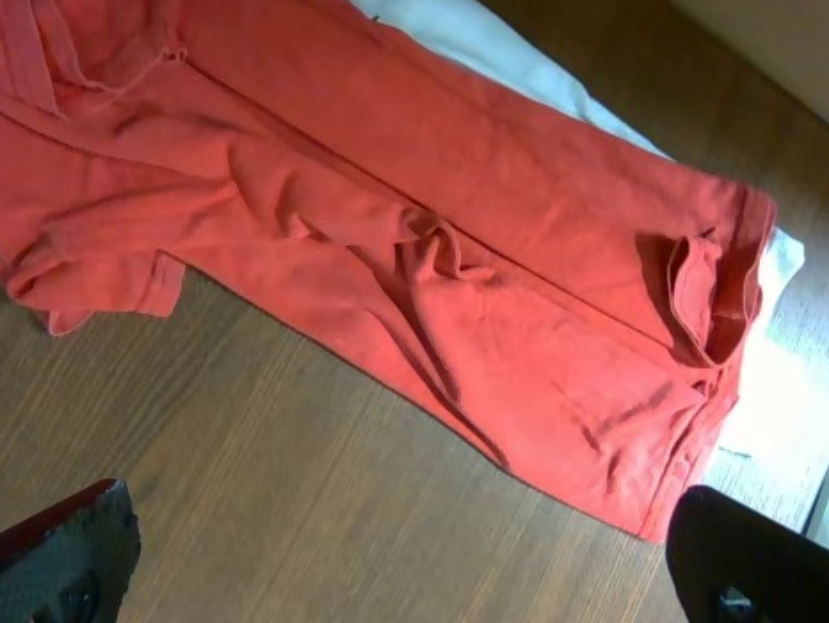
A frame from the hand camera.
TCP to the coral garment located at 132,130 along tool axis - 20.7 cm
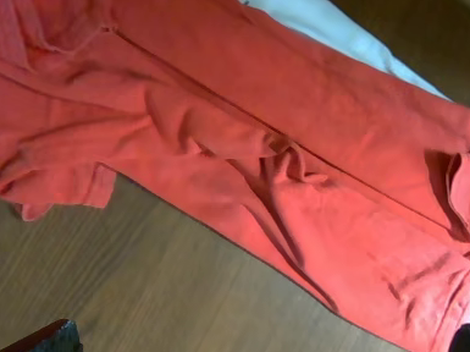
TCP to the red garment located at 79,80 along tool axis - 20.8 cm
